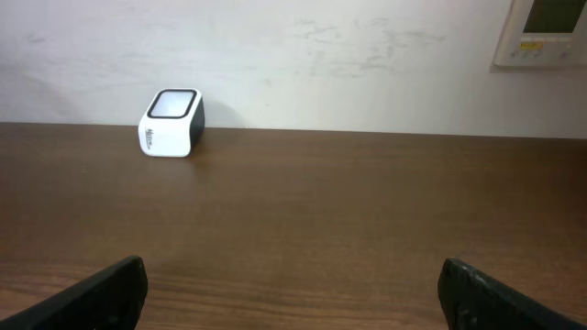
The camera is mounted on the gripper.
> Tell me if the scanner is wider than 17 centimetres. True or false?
false
